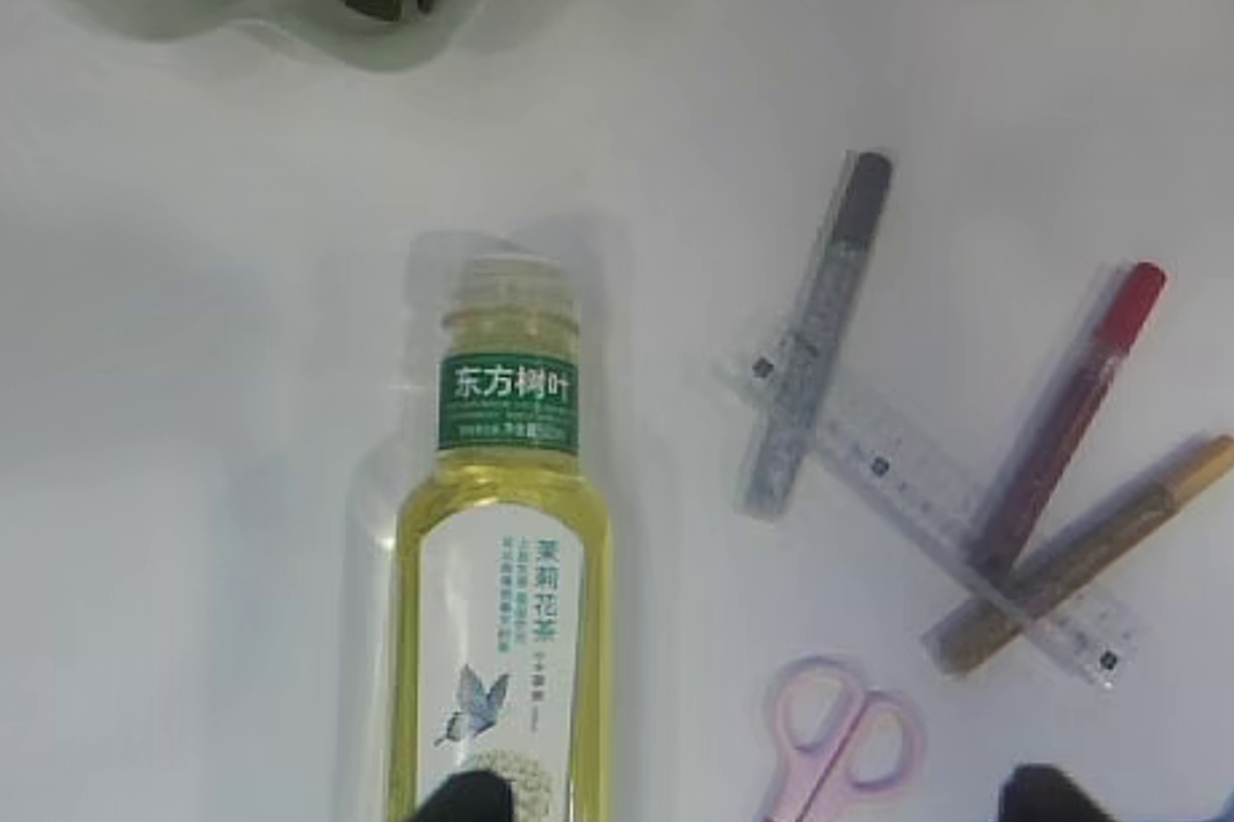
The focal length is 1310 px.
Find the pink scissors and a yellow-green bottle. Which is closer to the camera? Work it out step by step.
Pink scissors: pixel (828, 769), depth ≈ 42.7 cm
Yellow-green bottle: pixel (501, 531), depth ≈ 35.7 cm
Comparison: 35.7 < 42.7
Closer: yellow-green bottle
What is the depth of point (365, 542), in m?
0.412
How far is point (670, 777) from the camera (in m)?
0.420
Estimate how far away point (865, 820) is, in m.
0.430
